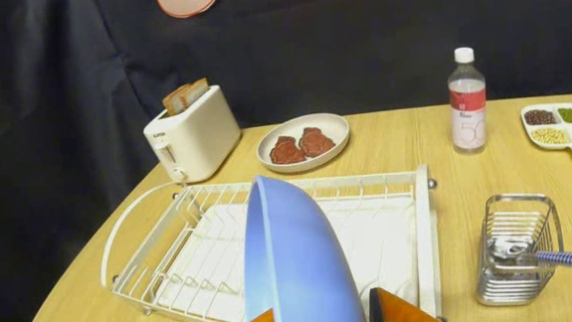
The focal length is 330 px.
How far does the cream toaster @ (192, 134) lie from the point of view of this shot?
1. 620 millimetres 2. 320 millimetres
1. 620 millimetres

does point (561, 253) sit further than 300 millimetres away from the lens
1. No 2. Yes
1. No

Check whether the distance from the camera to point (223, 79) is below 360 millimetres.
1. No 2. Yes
1. No

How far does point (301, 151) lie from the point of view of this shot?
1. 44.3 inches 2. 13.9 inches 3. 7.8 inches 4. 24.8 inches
4. 24.8 inches

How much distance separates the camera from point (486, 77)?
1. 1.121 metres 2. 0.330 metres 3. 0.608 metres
3. 0.608 metres

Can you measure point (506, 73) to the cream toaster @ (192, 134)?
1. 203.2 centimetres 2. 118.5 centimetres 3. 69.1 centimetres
3. 69.1 centimetres

